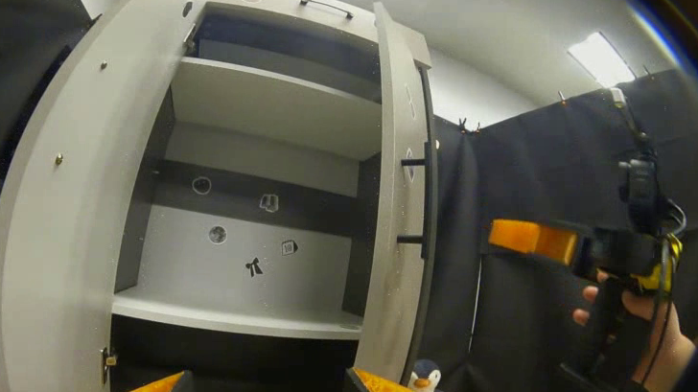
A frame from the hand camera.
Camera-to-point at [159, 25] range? Estimated at 25.0 cm.
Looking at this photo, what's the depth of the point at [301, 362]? Estimated at 59.1 cm.
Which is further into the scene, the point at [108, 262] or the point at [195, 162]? The point at [195, 162], it's more distant.
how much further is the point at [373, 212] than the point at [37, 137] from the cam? About 57.2 cm.
